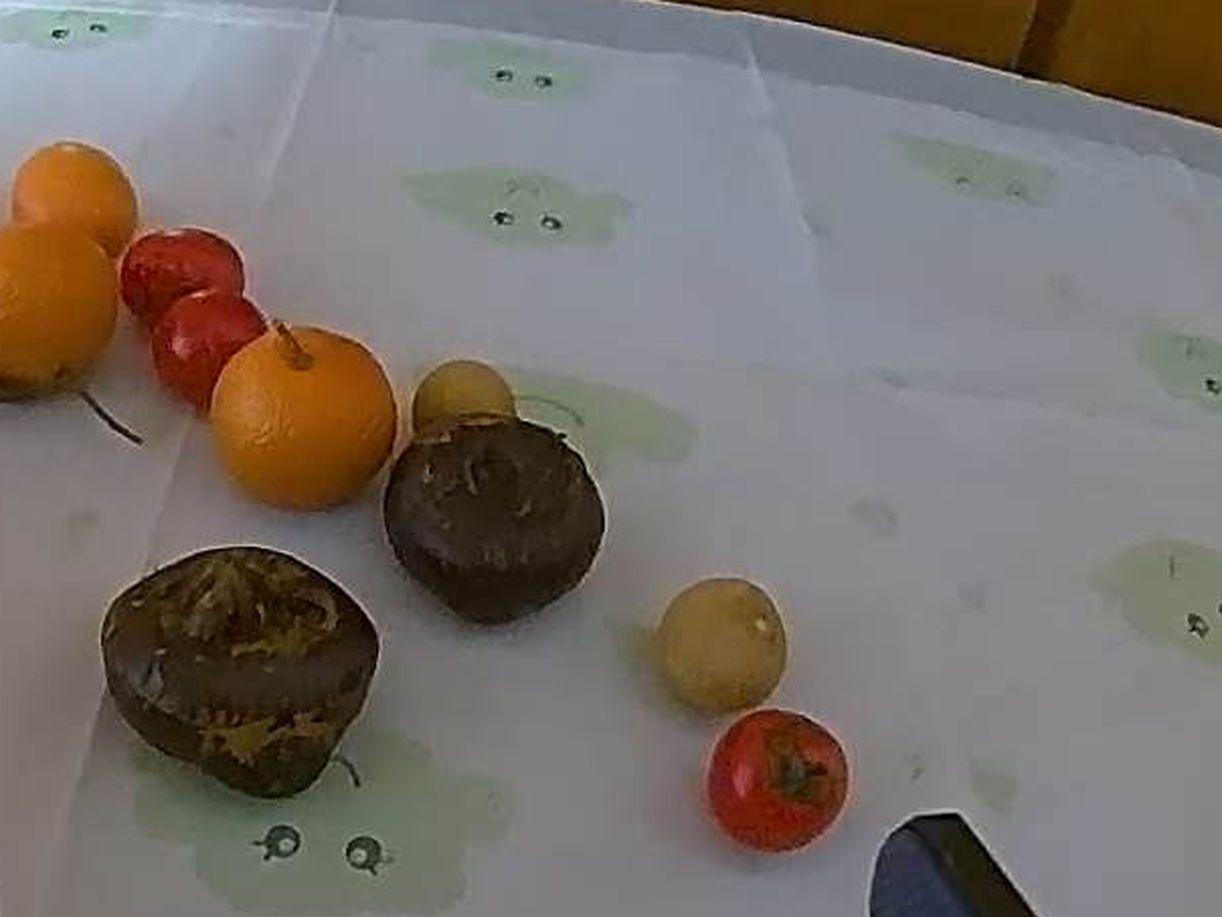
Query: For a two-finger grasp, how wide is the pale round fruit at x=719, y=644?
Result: approximately 2.7 cm
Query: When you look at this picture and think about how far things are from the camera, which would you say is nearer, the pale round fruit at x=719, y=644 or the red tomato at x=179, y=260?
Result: the pale round fruit
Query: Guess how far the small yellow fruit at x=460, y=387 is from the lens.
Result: approximately 28.3 cm
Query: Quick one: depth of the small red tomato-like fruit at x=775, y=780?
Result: approximately 21.2 cm
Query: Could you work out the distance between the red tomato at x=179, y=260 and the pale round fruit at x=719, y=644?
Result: approximately 16.0 cm
